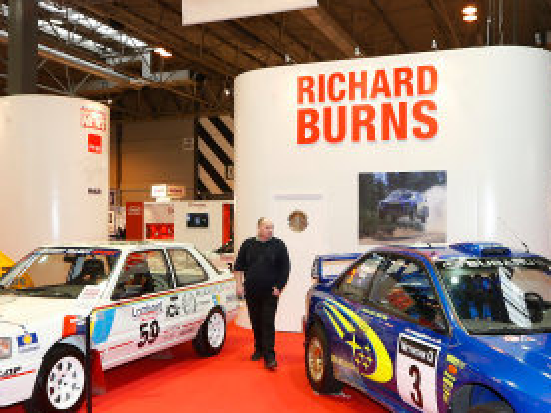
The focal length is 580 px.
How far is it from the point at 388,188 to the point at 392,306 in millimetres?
3222

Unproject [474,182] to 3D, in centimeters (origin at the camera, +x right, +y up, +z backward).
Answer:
(235, 28, -665)

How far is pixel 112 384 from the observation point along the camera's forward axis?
217 inches

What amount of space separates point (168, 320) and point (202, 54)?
43.3 ft

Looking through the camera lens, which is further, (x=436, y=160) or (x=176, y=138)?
(x=176, y=138)

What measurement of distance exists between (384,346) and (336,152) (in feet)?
12.6

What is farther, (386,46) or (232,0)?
(386,46)

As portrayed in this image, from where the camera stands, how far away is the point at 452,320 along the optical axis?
326 centimetres

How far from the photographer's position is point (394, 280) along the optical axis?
167 inches

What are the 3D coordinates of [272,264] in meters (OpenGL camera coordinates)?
(-0.02, -0.61, -5.99)

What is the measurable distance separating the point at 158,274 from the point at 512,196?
4101mm

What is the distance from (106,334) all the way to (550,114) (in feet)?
17.9

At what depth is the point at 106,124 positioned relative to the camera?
10647mm

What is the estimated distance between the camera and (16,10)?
9568mm

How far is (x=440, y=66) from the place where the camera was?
6.78m

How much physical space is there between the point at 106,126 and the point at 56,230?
7.40ft

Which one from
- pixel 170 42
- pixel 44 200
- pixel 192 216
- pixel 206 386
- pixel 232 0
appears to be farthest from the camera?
pixel 170 42

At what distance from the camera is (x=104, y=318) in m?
4.89

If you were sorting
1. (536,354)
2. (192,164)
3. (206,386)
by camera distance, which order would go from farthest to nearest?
1. (192,164)
2. (206,386)
3. (536,354)

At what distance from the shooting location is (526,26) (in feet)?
43.0

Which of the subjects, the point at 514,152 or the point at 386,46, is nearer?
the point at 514,152

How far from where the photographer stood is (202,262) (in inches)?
255

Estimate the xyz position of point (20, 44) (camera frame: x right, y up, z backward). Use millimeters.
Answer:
(-4110, 2622, -9699)
